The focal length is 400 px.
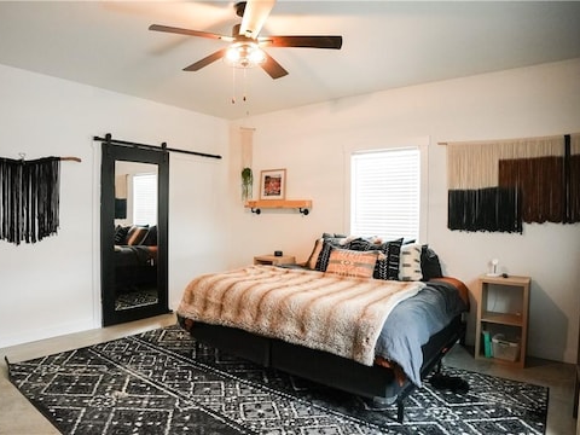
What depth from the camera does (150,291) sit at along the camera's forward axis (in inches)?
193

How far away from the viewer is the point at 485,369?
3.55 metres

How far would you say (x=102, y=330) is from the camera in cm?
426

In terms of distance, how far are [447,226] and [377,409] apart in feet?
7.46

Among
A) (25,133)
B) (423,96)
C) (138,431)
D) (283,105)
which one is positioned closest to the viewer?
(138,431)

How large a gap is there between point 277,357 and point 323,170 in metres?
2.78

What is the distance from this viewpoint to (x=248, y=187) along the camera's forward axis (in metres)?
5.81

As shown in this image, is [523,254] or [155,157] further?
[155,157]

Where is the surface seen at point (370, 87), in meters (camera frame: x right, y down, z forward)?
(0.88, -1.44, 4.56)

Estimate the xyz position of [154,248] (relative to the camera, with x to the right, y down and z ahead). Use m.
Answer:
(-1.73, 0.39, 4.98)

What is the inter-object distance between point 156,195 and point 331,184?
87.2 inches

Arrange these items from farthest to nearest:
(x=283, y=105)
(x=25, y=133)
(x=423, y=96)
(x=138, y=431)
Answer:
1. (x=283, y=105)
2. (x=423, y=96)
3. (x=25, y=133)
4. (x=138, y=431)

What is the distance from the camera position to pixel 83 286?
4.24 m

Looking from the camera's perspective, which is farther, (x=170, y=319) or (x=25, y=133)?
(x=170, y=319)

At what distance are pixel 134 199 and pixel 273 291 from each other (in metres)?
2.50

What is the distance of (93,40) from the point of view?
314cm

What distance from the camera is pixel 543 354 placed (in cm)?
391

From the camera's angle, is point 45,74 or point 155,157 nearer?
point 45,74

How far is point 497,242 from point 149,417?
348 cm

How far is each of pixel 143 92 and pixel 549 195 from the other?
4286mm

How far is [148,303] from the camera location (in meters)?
4.87

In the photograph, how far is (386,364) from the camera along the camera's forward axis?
2.42 metres

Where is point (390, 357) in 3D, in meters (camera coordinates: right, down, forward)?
(0.57, 0.80, 2.38)
